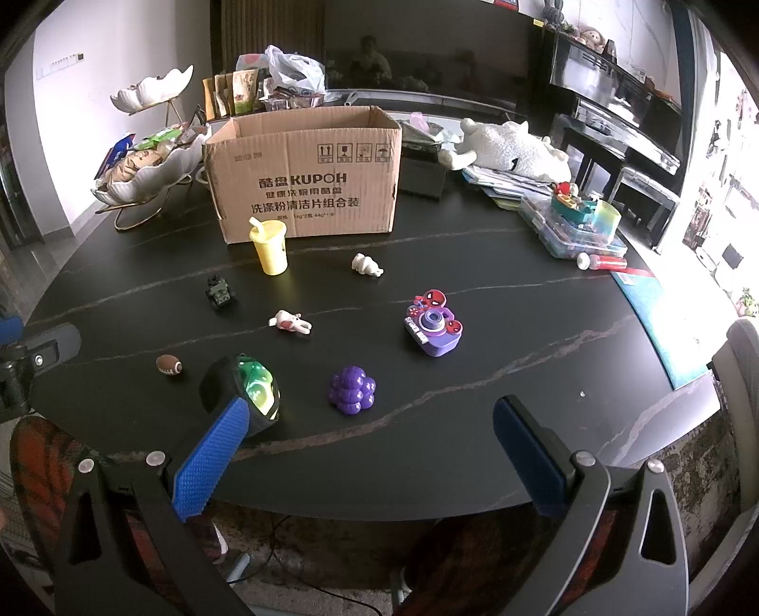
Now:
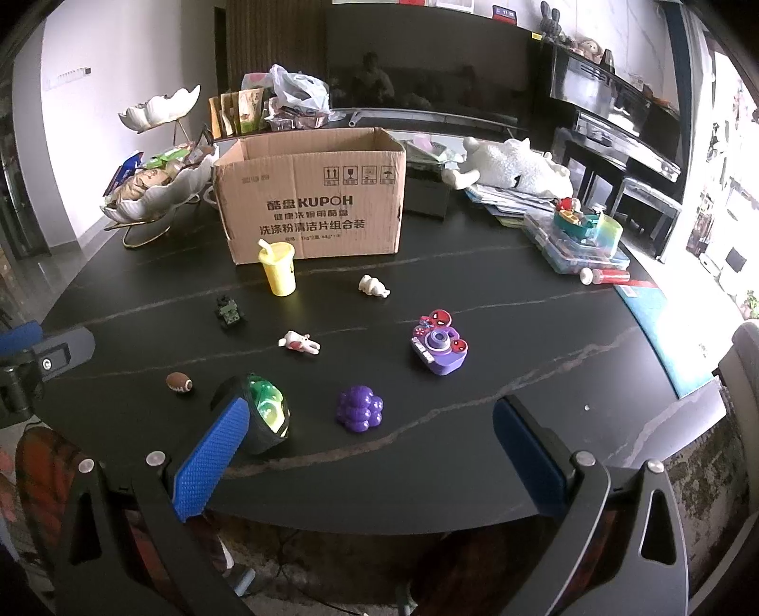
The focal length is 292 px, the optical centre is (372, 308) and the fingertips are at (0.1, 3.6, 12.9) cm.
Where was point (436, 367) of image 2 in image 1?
[430, 349]
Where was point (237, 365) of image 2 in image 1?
[227, 346]
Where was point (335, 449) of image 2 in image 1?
[328, 432]
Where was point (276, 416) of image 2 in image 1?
[265, 398]
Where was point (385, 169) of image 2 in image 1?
[381, 147]
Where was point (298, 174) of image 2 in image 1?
[291, 151]
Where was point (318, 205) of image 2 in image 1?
[311, 183]
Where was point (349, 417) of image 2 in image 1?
[342, 399]
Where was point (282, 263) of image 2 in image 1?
[274, 241]
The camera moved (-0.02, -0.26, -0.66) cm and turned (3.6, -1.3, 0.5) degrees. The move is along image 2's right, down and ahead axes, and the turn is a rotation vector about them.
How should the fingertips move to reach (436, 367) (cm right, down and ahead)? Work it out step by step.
Match in image 1: (430, 349)
Lens distortion: small
Corrected for the turn = (430, 349) rotated by (-3.6, 1.3, -0.5) degrees = (438, 368)
Parallax in x = 438 - 436 = 2 px, too small to triangulate
Depth ≈ 26.2 cm
Right of the camera ≈ 5.9 cm
Down from the camera ≈ 5.5 cm
From the fingertips = (right, down, depth) - fingertips = (5.9, 5.5, 26.2) - (0.1, 3.6, 12.9) = (5.8, 1.9, 13.3) cm
Between the fingers? no
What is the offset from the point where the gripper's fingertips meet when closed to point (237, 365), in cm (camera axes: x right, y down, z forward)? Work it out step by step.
Match in image 1: (227, 346)
Lens distortion: small
Corrected for the turn = (227, 346) rotated by (-3.6, 1.3, -0.5) degrees = (234, 366)
Parallax in x = 234 - 237 = -3 px, too small to triangulate
Depth ≈ 26.7 cm
Right of the camera ≈ -13.6 cm
Down from the camera ≈ 5.7 cm
From the fingertips = (right, down, depth) - fingertips = (-13.6, 5.7, 26.7) - (0.1, 3.6, 12.9) = (-13.7, 2.1, 13.8) cm
Between the fingers? no
